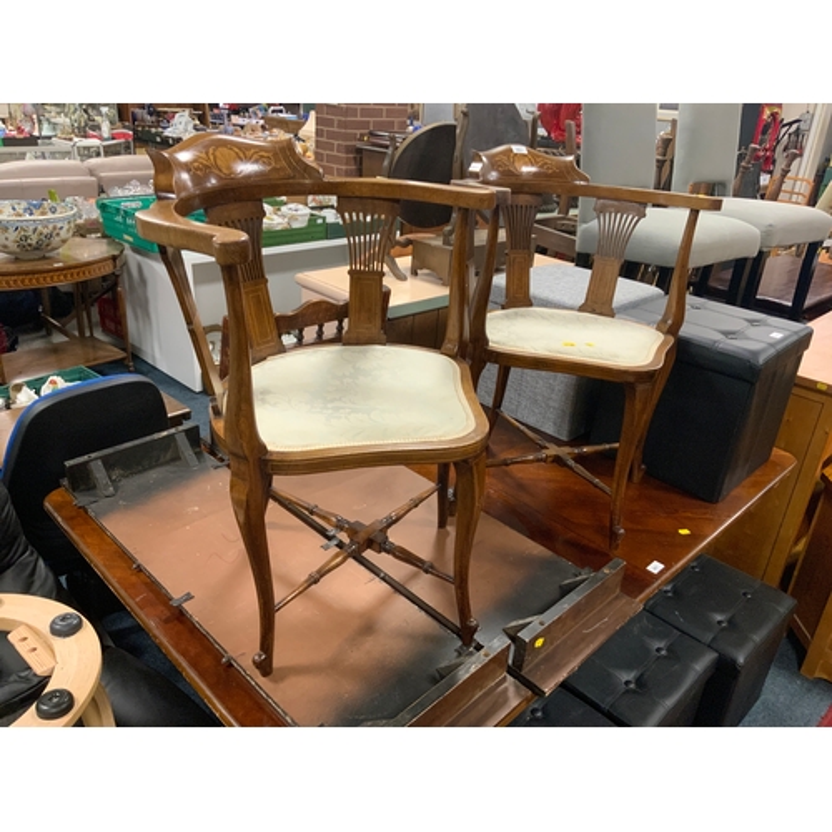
Of the black tufted stool at (x=728, y=631) and the chair seat cushion at (x=360, y=398), the one nearer the lens is the chair seat cushion.
The span of the black tufted stool at (x=728, y=631) along its longest direction is 0.37 meters.
The distance of the chair seat cushion at (x=360, y=398) from the black storage box at (x=714, y=396) is about 0.91 meters.
Tip to tip, the chair seat cushion at (x=360, y=398) measures about 0.39 meters.
In this image, the depth of the black storage box at (x=714, y=396) is roughly 2.27 meters.
Ranking the green plastic crate at (x=297, y=233) and the wooden table at (x=391, y=628) by depth, the farther comes out as the green plastic crate.
